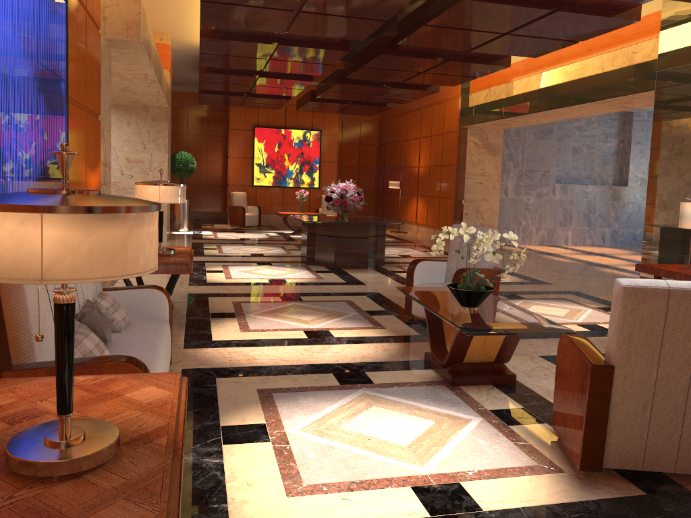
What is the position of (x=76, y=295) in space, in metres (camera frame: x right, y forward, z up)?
(-1.40, 3.12, -0.31)

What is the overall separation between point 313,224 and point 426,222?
7.07 metres

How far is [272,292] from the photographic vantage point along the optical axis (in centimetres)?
716

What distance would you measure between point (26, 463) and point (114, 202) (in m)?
0.65

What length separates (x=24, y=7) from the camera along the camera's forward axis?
2.99m

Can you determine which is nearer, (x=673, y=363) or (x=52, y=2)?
(x=673, y=363)

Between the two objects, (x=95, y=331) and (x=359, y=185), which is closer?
(x=95, y=331)

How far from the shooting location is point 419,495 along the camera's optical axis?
8.53 ft

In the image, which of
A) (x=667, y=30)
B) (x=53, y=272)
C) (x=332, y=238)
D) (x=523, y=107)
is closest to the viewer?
(x=53, y=272)

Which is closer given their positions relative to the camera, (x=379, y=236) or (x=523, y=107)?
(x=379, y=236)

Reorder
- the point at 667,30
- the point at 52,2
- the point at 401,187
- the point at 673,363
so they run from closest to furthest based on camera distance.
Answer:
the point at 673,363 < the point at 52,2 < the point at 667,30 < the point at 401,187

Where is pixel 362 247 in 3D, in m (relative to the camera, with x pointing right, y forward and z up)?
(0.27, 9.38, -0.20)

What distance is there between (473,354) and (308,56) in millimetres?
6521

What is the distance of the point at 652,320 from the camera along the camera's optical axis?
8.63 ft

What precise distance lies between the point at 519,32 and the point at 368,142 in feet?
42.8

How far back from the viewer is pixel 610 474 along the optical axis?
2862mm

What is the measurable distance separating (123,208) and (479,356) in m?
3.27

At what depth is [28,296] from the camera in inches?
95.1

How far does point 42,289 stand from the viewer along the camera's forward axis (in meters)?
2.55

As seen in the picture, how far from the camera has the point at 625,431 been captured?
2.76 m

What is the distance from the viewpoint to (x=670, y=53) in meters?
7.78

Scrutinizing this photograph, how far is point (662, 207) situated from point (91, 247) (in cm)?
809

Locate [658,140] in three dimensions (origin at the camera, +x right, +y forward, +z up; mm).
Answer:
(4167, 7949, 1256)
